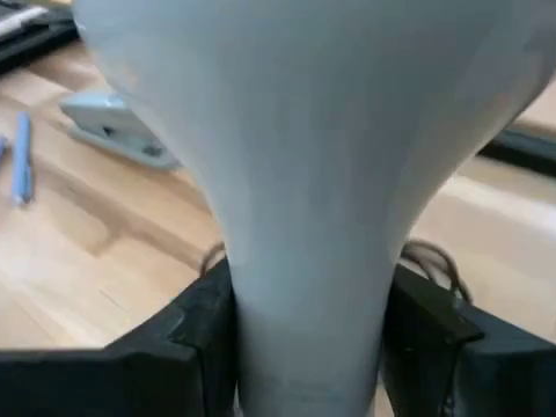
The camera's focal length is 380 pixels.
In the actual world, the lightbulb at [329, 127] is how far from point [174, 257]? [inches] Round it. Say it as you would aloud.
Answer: nine inches
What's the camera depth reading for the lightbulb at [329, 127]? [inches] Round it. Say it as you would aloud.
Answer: two inches
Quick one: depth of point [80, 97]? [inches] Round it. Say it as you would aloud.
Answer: thirteen inches
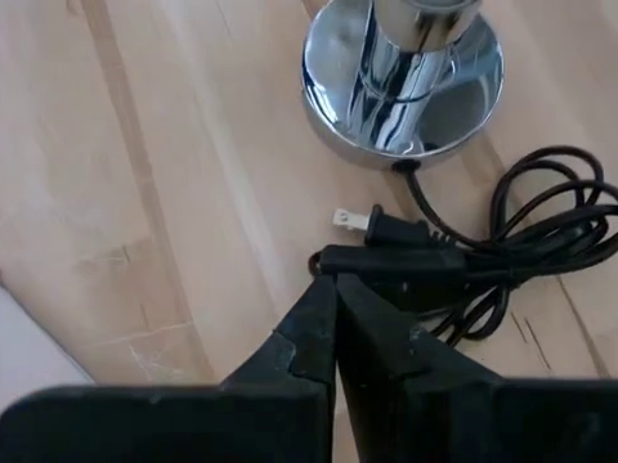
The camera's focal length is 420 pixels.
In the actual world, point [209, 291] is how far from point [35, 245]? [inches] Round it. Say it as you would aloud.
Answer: four inches
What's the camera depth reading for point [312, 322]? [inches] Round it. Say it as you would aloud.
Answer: three inches
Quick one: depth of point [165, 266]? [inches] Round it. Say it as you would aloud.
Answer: eight inches
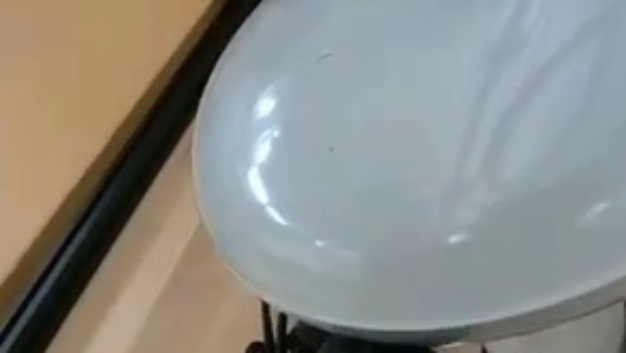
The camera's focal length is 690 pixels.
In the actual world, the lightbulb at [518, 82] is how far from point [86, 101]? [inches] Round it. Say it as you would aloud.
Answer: twenty inches
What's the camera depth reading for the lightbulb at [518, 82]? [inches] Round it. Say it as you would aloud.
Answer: four inches
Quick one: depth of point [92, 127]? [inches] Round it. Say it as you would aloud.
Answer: twenty-one inches
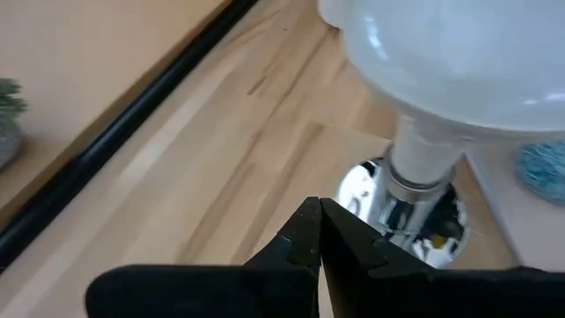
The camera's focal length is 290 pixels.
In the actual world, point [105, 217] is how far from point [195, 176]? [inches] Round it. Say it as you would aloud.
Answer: four inches
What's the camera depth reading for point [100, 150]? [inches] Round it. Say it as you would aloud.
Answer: twelve inches
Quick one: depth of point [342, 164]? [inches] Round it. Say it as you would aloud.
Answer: ten inches
